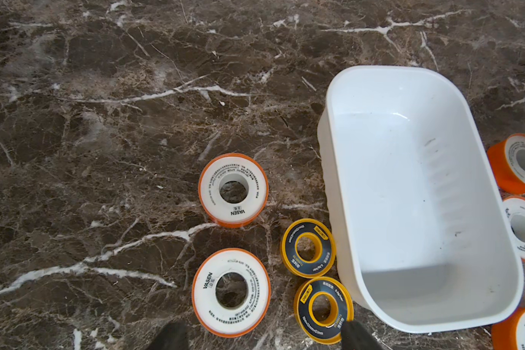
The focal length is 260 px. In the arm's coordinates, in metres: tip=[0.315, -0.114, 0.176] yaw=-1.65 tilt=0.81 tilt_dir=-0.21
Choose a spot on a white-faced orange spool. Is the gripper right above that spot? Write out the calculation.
White-faced orange spool: at (233, 167)
Where the gripper would land: (240, 304)
Error right in the image ≈ -0.011 m
Error up in the image ≈ 0.125 m
Image right, in the arm's axes = (cos(yaw), sin(yaw)) = (cos(-1.65), sin(-1.65)) = (-0.079, -0.997)
Image up, in the arm's axes = (-sin(yaw), cos(yaw)) = (0.997, -0.079)
Move = error right · image right + error up · image up = -0.011 · (-0.079, -0.997) + 0.125 · (0.997, -0.079) = (0.125, 0.001) m
Target = tip + move = (0.315, -0.114) + (0.125, 0.001) = (0.440, -0.113) m
Distance to move = √(0.125² + 0.001²) = 0.125 m
Lined up (within 0.02 m)? 0.125 ≥ 0.02, so no
